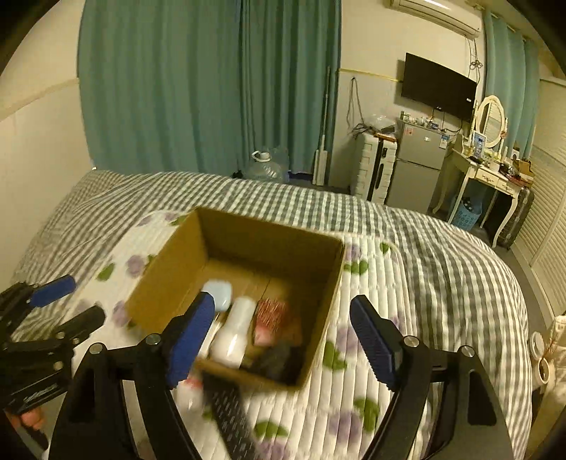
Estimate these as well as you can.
Any remote in view? -> Yes
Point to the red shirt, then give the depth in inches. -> No red shirt visible
Is it the case that the spot at pixel [287, 208] lies farther from the camera than the spot at pixel [426, 256]? -> Yes
